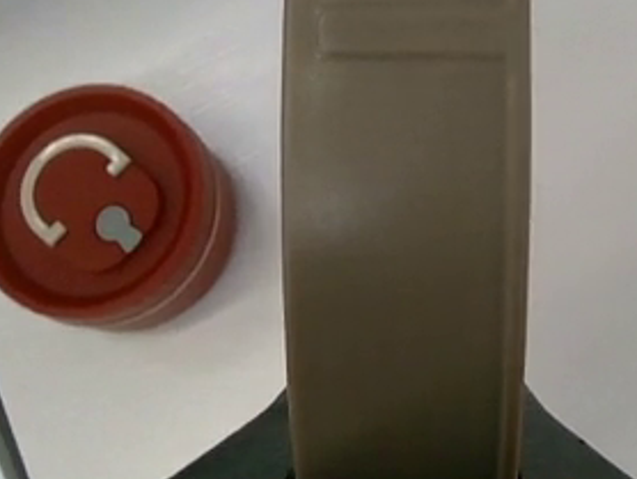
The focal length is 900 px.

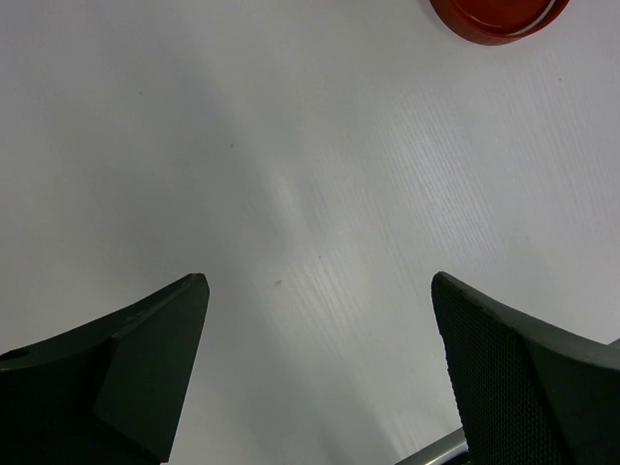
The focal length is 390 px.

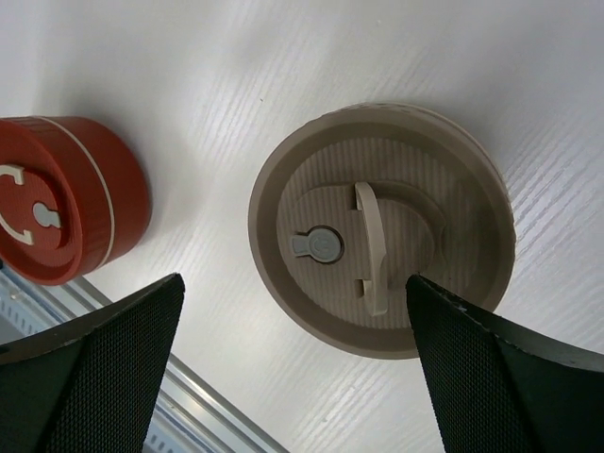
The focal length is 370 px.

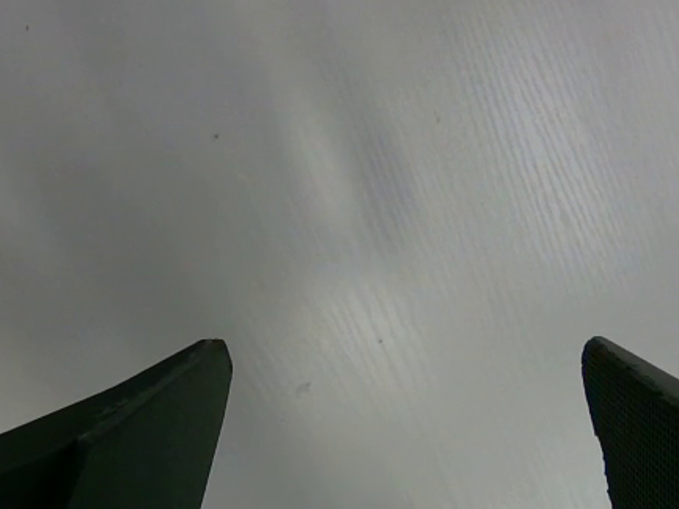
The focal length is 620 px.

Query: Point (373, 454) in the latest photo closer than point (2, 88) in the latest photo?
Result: no
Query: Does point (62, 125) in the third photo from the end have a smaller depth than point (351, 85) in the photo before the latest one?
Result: no
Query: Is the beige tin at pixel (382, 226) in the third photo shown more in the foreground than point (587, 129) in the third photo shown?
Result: yes
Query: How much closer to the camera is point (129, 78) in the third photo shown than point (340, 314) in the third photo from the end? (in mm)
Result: 53
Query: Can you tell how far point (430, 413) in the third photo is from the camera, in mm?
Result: 248
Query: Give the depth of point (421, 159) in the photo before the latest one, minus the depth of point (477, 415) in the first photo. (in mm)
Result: 68
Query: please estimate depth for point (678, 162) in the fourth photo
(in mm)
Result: 262
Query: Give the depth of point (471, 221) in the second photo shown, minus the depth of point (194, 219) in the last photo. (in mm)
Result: 75
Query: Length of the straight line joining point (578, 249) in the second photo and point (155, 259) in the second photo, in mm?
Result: 348
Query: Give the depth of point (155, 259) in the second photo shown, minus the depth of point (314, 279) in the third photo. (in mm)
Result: 105
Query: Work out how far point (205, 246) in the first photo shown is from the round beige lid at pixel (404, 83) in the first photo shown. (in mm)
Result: 377
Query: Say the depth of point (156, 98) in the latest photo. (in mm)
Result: 230
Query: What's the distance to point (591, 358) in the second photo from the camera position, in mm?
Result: 69
